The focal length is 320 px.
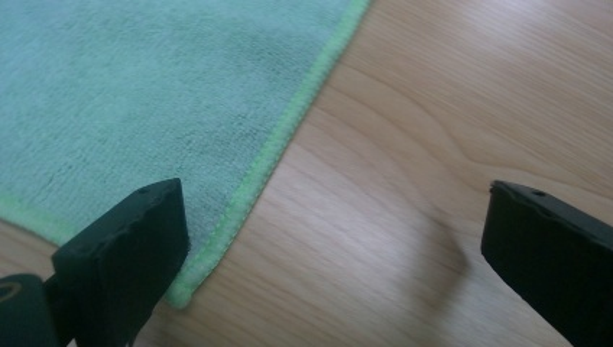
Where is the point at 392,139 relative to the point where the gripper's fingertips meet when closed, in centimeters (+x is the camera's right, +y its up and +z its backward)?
(2.4, 1.9, -0.6)

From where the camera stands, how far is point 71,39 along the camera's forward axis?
12.3cm

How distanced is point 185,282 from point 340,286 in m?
0.047

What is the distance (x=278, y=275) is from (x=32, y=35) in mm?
133

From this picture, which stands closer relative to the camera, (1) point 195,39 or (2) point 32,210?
(2) point 32,210

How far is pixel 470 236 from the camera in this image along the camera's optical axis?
10.7 cm

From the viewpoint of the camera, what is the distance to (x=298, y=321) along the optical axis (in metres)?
0.094

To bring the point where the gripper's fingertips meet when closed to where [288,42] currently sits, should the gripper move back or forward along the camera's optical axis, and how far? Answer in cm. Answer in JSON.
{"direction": "forward", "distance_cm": 1.8}

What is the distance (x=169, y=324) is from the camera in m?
0.091

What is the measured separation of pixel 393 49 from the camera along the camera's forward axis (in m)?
0.134

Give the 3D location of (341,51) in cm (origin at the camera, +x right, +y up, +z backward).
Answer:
(1.5, 5.1, -13.1)

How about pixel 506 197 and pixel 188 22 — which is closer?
pixel 506 197

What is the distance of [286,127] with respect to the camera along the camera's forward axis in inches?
4.58

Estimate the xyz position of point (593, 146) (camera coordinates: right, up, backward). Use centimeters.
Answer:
(11.4, 1.0, -12.4)

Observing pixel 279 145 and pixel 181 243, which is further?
pixel 279 145

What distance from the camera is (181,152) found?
0.110m

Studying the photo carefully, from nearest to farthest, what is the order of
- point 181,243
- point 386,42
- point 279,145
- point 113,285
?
point 113,285
point 181,243
point 279,145
point 386,42

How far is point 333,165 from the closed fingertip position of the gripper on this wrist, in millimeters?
9

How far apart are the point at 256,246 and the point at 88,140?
2.74 inches

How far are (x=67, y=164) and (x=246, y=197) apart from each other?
0.062 m

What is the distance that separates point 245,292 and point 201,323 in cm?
1.5

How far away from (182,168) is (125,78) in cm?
4.5

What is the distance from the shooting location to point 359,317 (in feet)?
0.314

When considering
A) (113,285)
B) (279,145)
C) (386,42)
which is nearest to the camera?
(113,285)

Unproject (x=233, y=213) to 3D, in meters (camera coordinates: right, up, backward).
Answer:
(-0.024, -0.013, -0.103)

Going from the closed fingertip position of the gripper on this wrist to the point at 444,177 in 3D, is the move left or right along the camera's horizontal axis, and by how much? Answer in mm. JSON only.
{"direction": "right", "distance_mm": 42}

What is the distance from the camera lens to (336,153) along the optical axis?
0.114 meters
